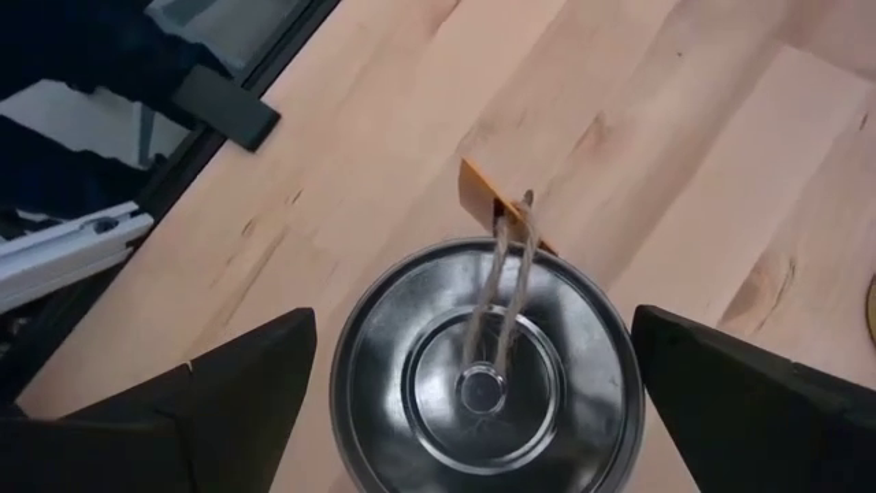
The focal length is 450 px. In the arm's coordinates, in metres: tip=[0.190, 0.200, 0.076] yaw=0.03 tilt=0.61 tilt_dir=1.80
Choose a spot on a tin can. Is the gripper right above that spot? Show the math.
Tin can: at (448, 426)
Spot straight below the gripper: (478, 327)
Gap right in the image ~ -0.007 m
Gap up in the image ~ -0.022 m
Image right, in the arm's axes = (cos(yaw), sin(yaw)) = (cos(0.03), sin(0.03)) = (1.000, 0.030)
Image up, in the arm's axes = (-sin(yaw), cos(yaw)) = (-0.030, 1.000)
Move = gap right * image right + gap up * image up = -0.007 * (1.000, 0.030) + (-0.022) * (-0.030, 1.000) = (-0.006, -0.022) m
New position = tip + move = (0.190, 0.200) + (-0.006, -0.022) = (0.184, 0.178) m
Length of the move = sqrt((-0.006)**2 + (-0.022)**2) = 0.023 m
Lined up (within 0.02 m)? 0.023 >= 0.02, so no
